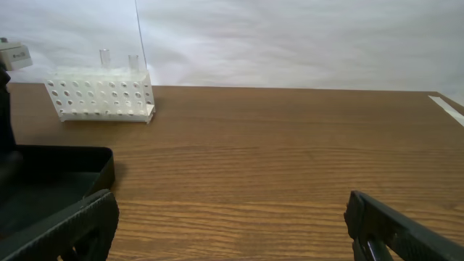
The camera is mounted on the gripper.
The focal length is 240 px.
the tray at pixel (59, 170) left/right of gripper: left
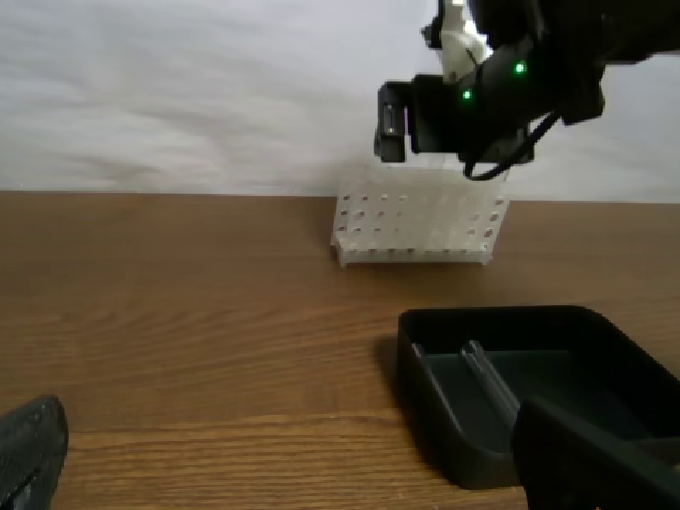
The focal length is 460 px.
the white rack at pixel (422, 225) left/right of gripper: right
